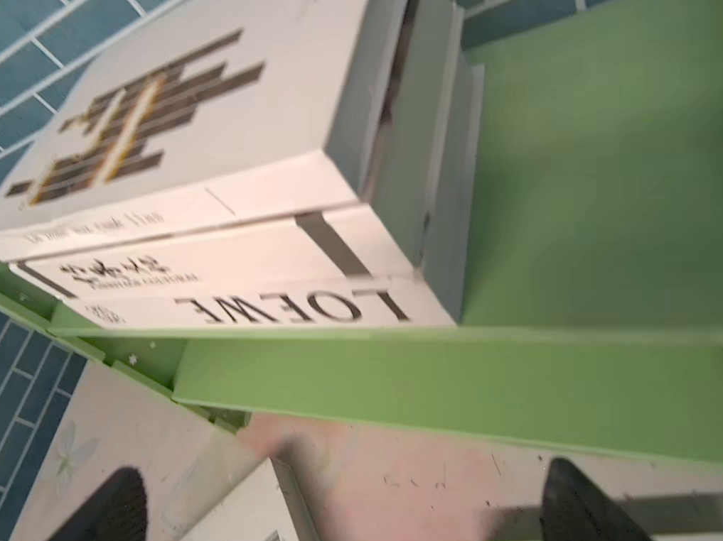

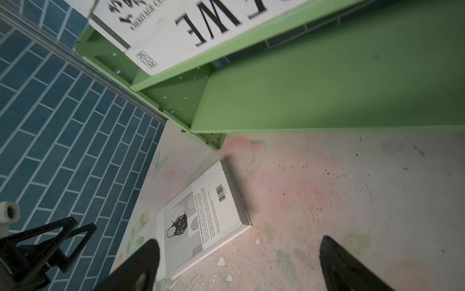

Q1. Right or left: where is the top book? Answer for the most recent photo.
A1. left

